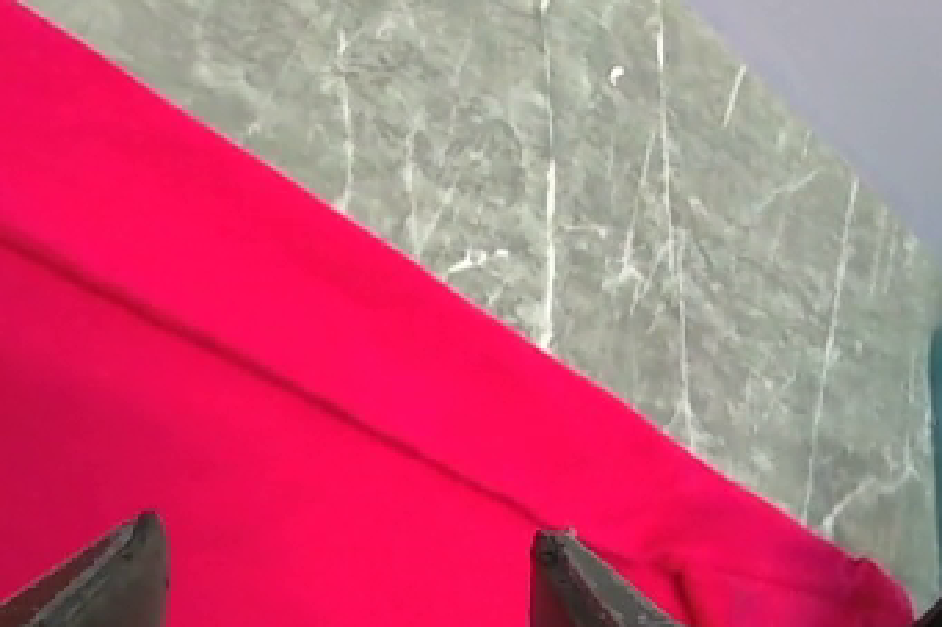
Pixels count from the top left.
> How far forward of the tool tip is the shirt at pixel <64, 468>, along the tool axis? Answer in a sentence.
Along the gripper's pointing direction, the shirt at pixel <64, 468> lies ahead of the fingertips by 11.1 centimeters.
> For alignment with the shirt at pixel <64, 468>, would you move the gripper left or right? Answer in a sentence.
To center on the shirt at pixel <64, 468>, the arm must translate left.
